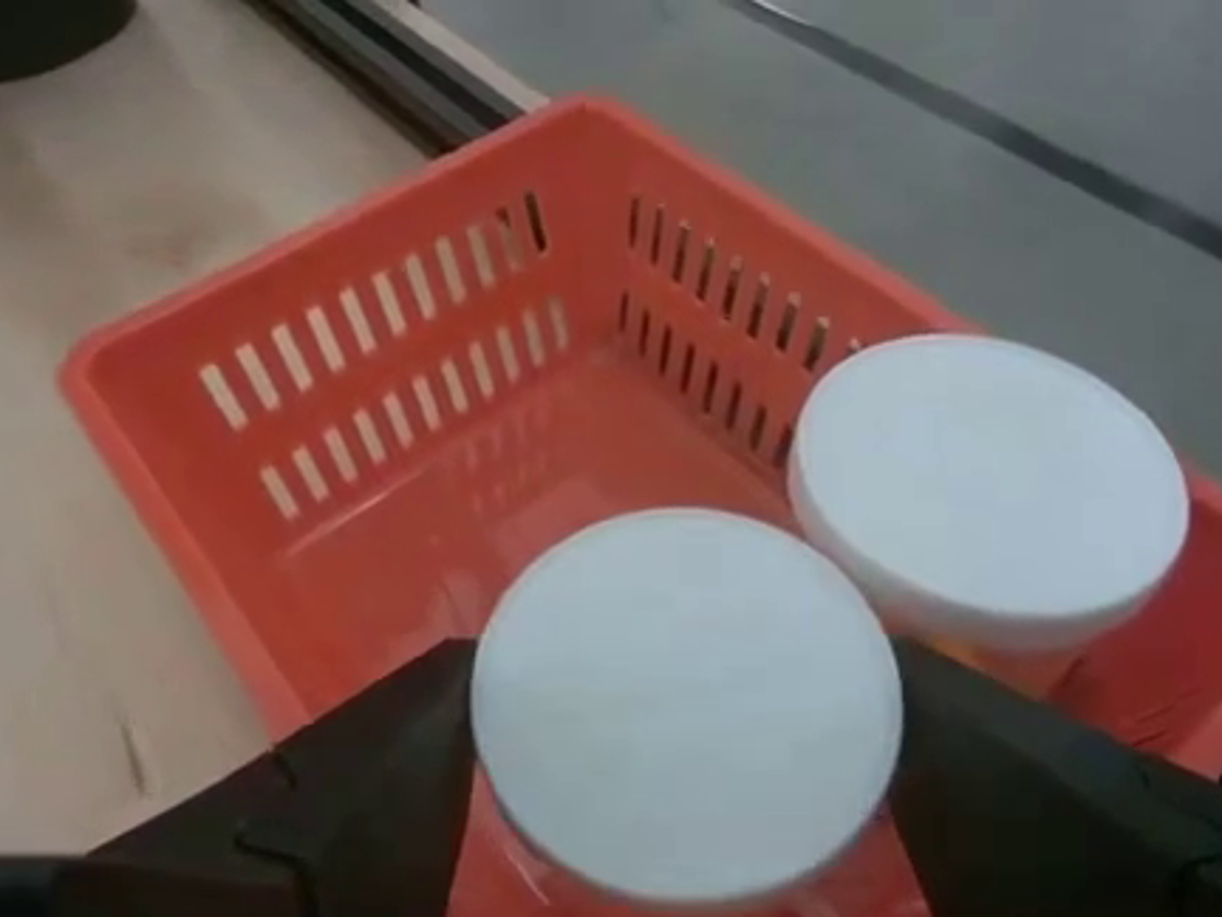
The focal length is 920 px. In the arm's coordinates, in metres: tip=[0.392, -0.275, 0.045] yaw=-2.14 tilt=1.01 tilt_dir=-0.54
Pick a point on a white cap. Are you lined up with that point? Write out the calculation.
White cap: pixel (683, 675)
Going straight down, the gripper lands at: (676, 671)
Offset right in the image ≈ 0.000 m
Offset up in the image ≈ -0.007 m
Image right, in the arm's axes = (cos(yaw), sin(yaw)) = (cos(-2.14), sin(-2.14)) = (-0.539, -0.842)
Image up, in the arm's axes = (-sin(yaw), cos(yaw)) = (0.842, -0.539)
Move = offset right × image right + offset up × image up = 0.000 × (-0.539, -0.842) + (-0.007) × (0.842, -0.539) = (-0.006, 0.004) m
Target = tip + move = (0.392, -0.275) + (-0.006, 0.004) = (0.386, -0.271) m
Distance to move = √((-0.006)² + 0.004²) = 0.007 m
Lined up (within 0.02 m)? 0.007 < 0.02, so yes
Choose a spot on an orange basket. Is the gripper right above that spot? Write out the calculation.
Orange basket: pixel (513, 358)
Going straight down, the gripper lands at: (676, 671)
Offset right in the image ≈ -0.029 m
Offset up in the image ≈ 0.098 m
Image right, in the arm's axes = (cos(yaw), sin(yaw)) = (cos(-2.14), sin(-2.14)) = (-0.539, -0.842)
Image up, in the arm's axes = (-sin(yaw), cos(yaw)) = (0.842, -0.539)
Move = offset right × image right + offset up × image up = -0.029 × (-0.539, -0.842) + 0.098 × (0.842, -0.539) = (0.098, -0.028) m
Target = tip + move = (0.392, -0.275) + (0.098, -0.028) = (0.490, -0.303) m
Distance to move = √(0.098² + (-0.028)²) = 0.102 m
Lined up (within 0.02 m)? 0.102 ≥ 0.02, so no
